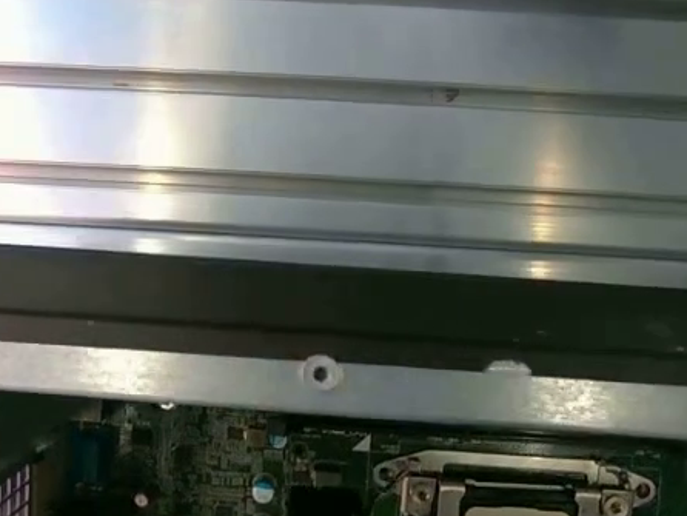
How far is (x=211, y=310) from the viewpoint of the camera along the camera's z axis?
0.072 metres

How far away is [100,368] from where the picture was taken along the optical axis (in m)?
0.073

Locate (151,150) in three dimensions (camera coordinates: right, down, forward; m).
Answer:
(-0.075, -0.042, 0.233)

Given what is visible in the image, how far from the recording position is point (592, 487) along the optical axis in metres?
0.228

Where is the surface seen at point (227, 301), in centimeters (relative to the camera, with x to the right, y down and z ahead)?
(-1.4, 0.5, 7.3)

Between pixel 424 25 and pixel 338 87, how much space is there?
0.040m

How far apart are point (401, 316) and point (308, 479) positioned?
0.168 metres

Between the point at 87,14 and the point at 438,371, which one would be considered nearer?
the point at 438,371

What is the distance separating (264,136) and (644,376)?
7.16 inches

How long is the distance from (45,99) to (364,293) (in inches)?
8.09

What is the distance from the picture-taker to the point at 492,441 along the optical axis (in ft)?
0.752

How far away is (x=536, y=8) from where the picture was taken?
0.243 meters

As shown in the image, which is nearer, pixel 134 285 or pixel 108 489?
pixel 134 285

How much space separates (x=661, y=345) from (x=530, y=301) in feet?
0.056

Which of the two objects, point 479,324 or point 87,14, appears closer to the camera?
point 479,324

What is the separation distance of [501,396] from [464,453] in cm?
16.3

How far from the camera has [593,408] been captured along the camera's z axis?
78mm

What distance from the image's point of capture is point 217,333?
0.243 ft

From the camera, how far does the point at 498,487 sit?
22.6 cm

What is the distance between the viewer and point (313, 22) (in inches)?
9.28

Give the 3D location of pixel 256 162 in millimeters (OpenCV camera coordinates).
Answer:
(-34, -37, 235)
